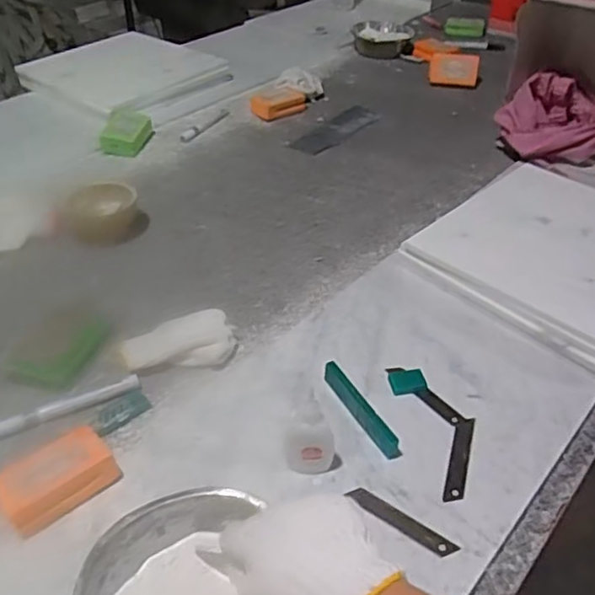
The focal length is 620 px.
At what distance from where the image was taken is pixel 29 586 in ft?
1.594

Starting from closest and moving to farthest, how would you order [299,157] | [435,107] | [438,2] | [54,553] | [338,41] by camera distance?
1. [54,553]
2. [299,157]
3. [435,107]
4. [338,41]
5. [438,2]

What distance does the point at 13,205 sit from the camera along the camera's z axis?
909 mm

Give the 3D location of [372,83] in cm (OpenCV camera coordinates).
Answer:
(15.3, -43.8, 127.3)

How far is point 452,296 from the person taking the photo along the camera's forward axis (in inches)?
29.33

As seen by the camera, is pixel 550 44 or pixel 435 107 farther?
pixel 435 107

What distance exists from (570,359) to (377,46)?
97.1 centimetres

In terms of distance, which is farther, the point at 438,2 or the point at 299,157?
the point at 438,2

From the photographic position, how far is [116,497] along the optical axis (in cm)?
53.6

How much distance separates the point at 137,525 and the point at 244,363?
22.9 centimetres

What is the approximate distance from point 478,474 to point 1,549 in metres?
0.414

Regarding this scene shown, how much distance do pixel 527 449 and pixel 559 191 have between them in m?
0.404

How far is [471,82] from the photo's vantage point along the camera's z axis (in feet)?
4.068

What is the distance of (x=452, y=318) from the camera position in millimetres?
717

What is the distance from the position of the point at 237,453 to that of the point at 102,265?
36.2 centimetres

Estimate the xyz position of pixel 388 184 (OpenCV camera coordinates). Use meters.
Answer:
(0.142, -0.177, 0.970)

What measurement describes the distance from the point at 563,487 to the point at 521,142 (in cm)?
62.0

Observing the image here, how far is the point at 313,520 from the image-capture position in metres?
0.399

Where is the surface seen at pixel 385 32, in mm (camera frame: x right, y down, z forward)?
(203, -612, 1434)

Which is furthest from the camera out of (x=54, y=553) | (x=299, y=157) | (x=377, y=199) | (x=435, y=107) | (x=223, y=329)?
(x=435, y=107)

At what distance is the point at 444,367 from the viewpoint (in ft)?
2.170

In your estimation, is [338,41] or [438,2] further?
[438,2]

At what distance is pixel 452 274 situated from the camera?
765 mm
